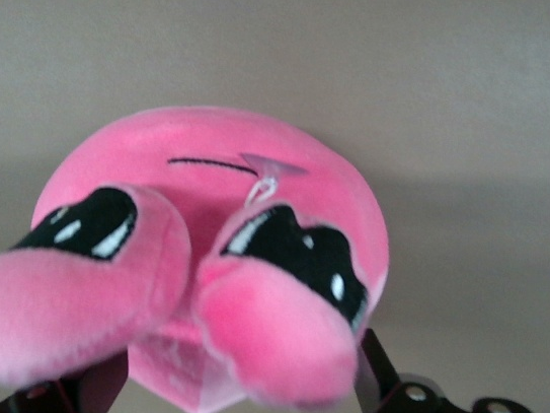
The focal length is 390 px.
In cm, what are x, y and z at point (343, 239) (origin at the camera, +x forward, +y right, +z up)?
(12.3, 2.1, -1.0)

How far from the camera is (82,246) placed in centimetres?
9.7

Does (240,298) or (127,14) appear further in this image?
(127,14)

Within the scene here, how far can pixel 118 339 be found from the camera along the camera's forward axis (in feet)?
0.305

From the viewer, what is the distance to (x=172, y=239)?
0.110m

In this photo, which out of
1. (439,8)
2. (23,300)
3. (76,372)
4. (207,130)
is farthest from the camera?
(439,8)

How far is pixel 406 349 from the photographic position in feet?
1.005

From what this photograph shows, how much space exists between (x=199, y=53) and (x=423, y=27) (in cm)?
14.9

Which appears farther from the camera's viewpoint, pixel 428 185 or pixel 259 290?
pixel 428 185

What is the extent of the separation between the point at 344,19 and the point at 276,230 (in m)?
0.196

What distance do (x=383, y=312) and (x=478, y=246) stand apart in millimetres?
85

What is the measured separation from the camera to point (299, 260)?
0.107 meters

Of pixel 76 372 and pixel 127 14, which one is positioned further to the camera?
pixel 127 14

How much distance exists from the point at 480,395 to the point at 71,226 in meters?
0.337

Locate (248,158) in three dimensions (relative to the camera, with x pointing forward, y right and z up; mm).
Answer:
(154, -10, 19)

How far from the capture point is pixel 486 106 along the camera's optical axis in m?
0.265

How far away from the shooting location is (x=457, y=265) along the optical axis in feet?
0.955

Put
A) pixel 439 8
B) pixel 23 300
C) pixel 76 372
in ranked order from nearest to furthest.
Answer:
1. pixel 23 300
2. pixel 76 372
3. pixel 439 8

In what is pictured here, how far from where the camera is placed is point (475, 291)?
0.296 meters

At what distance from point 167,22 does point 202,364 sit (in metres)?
0.212

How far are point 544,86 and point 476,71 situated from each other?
0.157 feet

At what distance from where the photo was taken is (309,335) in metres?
0.097

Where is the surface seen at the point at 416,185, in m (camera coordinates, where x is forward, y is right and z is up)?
(0.277, 0.100, 0.015)
